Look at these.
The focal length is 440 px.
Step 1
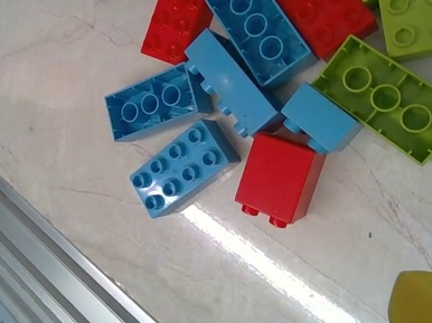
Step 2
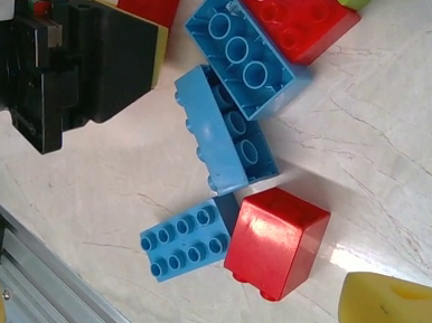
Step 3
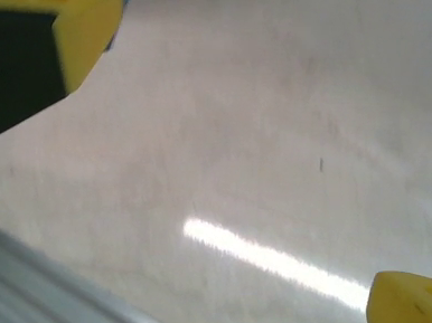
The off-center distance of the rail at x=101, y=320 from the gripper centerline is five centimetres left.
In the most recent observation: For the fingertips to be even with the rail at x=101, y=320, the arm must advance fifteen centimetres.
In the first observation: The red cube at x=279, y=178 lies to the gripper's right.
